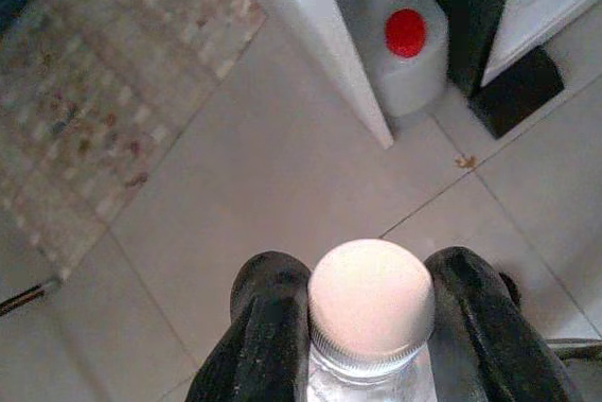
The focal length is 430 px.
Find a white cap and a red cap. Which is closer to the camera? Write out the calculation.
White cap: pixel (371, 291), depth ≈ 8.7 cm
Red cap: pixel (404, 27), depth ≈ 41.6 cm
Comparison: 8.7 < 41.6
Closer to the camera: white cap
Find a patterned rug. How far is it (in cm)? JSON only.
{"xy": [101, 82], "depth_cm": 79.3}
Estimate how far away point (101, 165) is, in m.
0.795
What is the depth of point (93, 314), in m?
0.811
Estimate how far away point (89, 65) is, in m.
0.800
